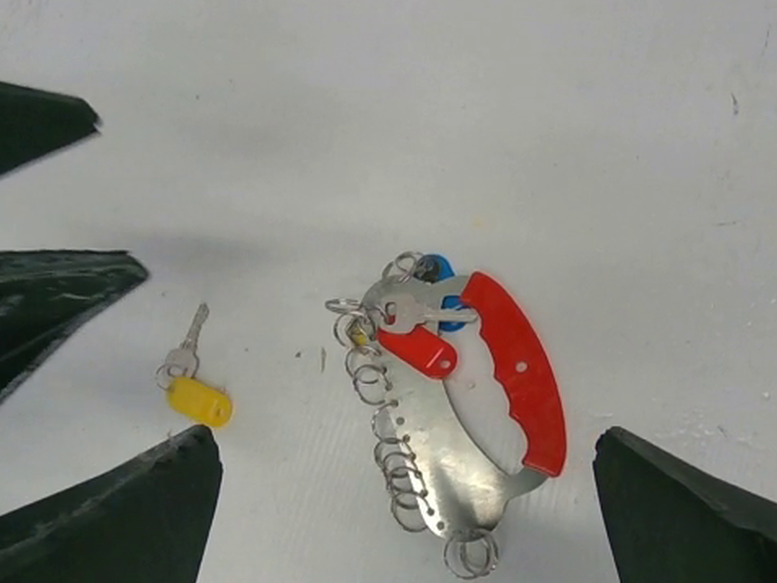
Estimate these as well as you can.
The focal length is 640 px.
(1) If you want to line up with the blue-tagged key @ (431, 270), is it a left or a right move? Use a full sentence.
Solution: With respect to the fingers, the blue-tagged key @ (431, 270) is located on the right.
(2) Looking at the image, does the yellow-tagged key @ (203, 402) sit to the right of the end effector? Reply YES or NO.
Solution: NO
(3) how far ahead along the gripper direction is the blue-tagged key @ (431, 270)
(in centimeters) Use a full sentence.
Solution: The axial distance from the jaws to the blue-tagged key @ (431, 270) is 19.4cm.
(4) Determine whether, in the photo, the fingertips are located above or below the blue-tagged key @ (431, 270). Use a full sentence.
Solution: The fingertips appear below the blue-tagged key @ (431, 270) in the photo.
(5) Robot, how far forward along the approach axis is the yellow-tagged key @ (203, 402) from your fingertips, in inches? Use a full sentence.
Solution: Counting only the direction the gripper points, the yellow-tagged key @ (203, 402) is ahead of the jaw tips by 5.7in.
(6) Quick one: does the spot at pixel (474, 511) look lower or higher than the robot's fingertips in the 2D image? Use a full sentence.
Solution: The spot at pixel (474, 511) is lower in the 2D image.
